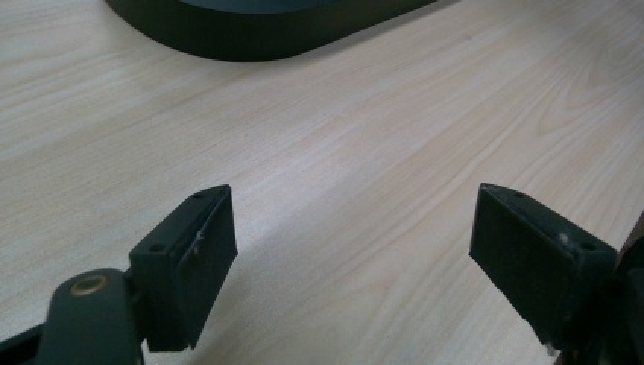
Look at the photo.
- Quick one: depth of the table at [365, 152], in cm? Use a full sentence.
- The table at [365, 152] lies at roughly 16.3 cm from the camera.
- Where along the depth axis is pixel [494, 300], counting from the camera, in cm? Use a full sentence.
- Pixel [494, 300] appears at a camera distance of 14.4 cm.
- Which object, pixel [474, 180] or pixel [400, 288], has more distance to the camera? Use a full sentence.
- Of pixel [474, 180] and pixel [400, 288], the more remote from the camera is pixel [474, 180].
- Let me know the depth of pixel [248, 85]. In cm, please. Use a full sentence.
- Pixel [248, 85] appears at a camera distance of 16.5 cm.
- Which of pixel [570, 177] and pixel [25, 239] is at the front, depth-wise? Use a full sentence.
- Between pixel [570, 177] and pixel [25, 239], the one more in the foreground is pixel [25, 239].
- please estimate depth for pixel [571, 336]
In cm, please. Use a full sentence.
- Pixel [571, 336] lies at roughly 6.7 cm from the camera.
- Tell me how far it is between pixel [570, 177] and the table at [365, 152]. In cm, please. Use a full sentence.
- The vector from pixel [570, 177] to the table at [365, 152] has a length of 12.5 cm.
